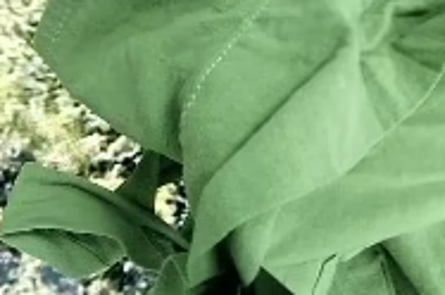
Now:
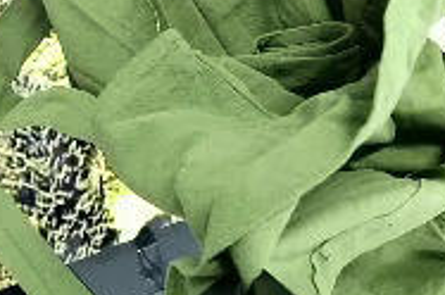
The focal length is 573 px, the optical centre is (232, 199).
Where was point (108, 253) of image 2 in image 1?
out of view
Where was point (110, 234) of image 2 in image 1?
out of view
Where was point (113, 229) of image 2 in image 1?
out of view
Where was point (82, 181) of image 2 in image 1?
out of view
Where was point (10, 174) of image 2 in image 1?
out of view
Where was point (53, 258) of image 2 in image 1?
out of view
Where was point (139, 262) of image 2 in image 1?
out of view
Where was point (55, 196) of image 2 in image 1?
out of view
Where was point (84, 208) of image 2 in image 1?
out of view
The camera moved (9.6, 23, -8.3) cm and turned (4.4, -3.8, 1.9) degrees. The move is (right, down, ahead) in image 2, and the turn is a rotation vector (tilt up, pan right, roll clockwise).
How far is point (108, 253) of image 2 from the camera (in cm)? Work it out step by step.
In image 1: out of view, so can't triangulate
Depth by eye ≈ 37.7 cm
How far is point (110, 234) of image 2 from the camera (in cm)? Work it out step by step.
In image 1: out of view, so can't triangulate
Depth by eye ≈ 37.7 cm
